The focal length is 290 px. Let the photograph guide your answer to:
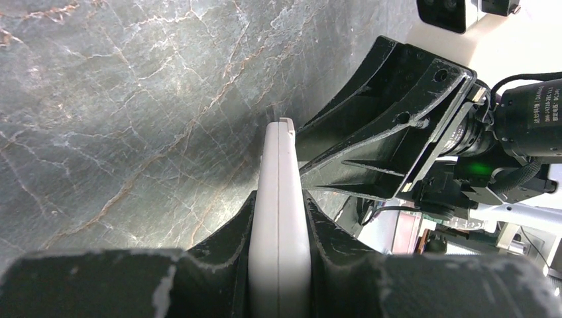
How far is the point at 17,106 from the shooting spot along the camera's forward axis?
88mm

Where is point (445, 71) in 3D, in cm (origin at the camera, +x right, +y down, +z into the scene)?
(9.8, -5.4, 17.4)

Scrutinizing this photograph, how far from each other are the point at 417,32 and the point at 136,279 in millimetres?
234

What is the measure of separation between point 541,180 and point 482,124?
0.304 ft

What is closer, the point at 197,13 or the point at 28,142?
the point at 28,142

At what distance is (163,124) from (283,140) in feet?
0.190

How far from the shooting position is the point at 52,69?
93 mm

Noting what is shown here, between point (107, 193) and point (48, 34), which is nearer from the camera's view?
point (48, 34)

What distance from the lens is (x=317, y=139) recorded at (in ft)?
0.693

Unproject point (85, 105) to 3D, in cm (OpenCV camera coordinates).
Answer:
(-7.3, -2.0, 10.3)

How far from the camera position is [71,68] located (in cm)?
9.7

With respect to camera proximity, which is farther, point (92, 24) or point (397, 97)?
point (397, 97)

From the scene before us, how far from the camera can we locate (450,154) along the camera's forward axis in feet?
0.806

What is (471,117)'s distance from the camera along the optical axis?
0.729 ft

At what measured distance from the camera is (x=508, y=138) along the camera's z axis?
0.722 ft

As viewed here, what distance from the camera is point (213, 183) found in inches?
6.62

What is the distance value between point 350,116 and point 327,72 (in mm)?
64
